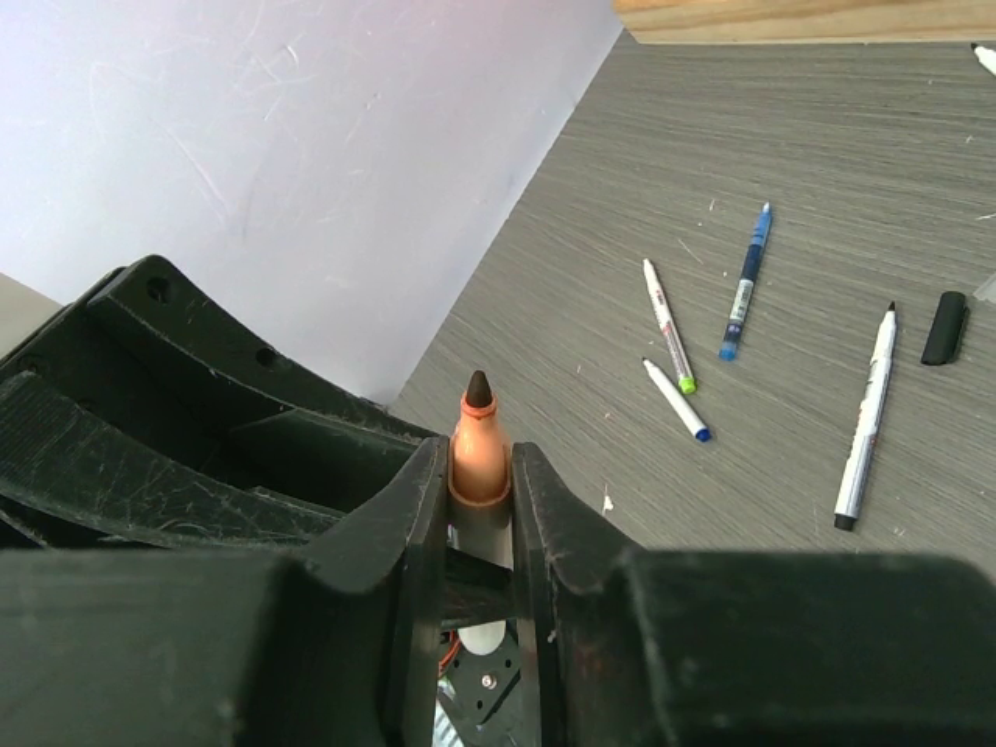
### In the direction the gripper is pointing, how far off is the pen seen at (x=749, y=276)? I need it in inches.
9.6

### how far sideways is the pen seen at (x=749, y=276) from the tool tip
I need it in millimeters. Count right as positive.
182

